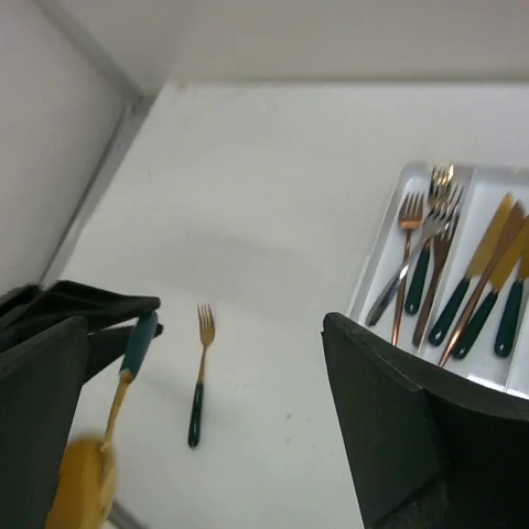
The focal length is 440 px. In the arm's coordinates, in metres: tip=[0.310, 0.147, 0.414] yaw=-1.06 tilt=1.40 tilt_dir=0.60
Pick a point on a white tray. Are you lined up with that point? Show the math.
White tray: at (520, 375)
Where the gripper would land if it went straight down: (397, 445)
Error right in the picture: about 0.126 m
Error up in the picture: about 0.055 m
Picture right, in the arm's axes = (cos(yaw), sin(yaw)) = (cos(-1.06), sin(-1.06)) = (0.489, -0.872)
Picture up, in the arm's axes = (-sin(yaw), cos(yaw)) = (0.872, 0.489)
Move = error right * picture right + error up * picture up = 0.126 * (0.489, -0.872) + 0.055 * (0.872, 0.489) = (0.110, -0.083) m
New position = tip + move = (0.310, 0.147) + (0.110, -0.083) = (0.420, 0.064) m
Length of the move = sqrt(0.110^2 + (-0.083)^2) = 0.138 m
Lined up (within 0.02 m)? 0.138 >= 0.02, so no
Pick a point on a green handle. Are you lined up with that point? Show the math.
Green handle: at (440, 330)
Where the gripper would land if it went straight down: (397, 445)
Error right in the picture: about 0.067 m
Error up in the picture: about 0.109 m
Picture right, in the arm's axes = (cos(yaw), sin(yaw)) = (cos(-1.06), sin(-1.06)) = (0.489, -0.872)
Picture up, in the arm's axes = (-sin(yaw), cos(yaw)) = (0.872, 0.489)
Move = error right * picture right + error up * picture up = 0.067 * (0.489, -0.872) + 0.109 * (0.872, 0.489) = (0.128, -0.005) m
New position = tip + move = (0.310, 0.147) + (0.128, -0.005) = (0.438, 0.142) m
Length of the move = sqrt(0.128^2 + (-0.005)^2) = 0.128 m
Lined up (within 0.02 m)? 0.128 >= 0.02, so no
